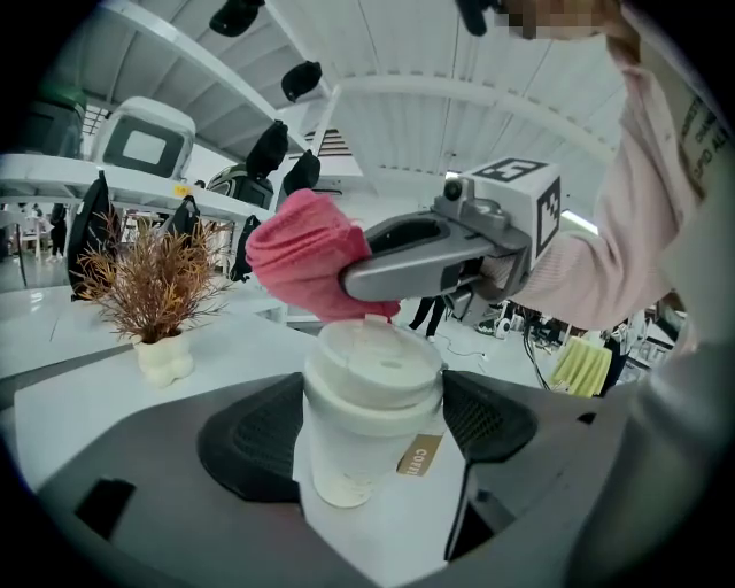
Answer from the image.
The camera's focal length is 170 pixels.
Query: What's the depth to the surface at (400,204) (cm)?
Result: 421.8 centimeters.
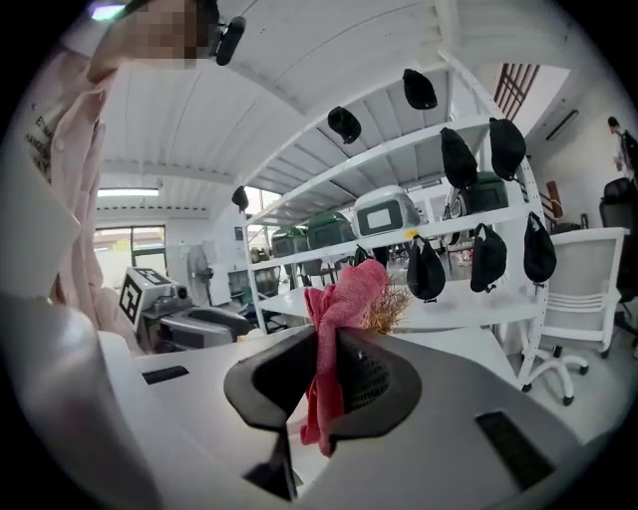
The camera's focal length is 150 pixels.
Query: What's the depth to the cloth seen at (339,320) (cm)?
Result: 9.9 centimeters.
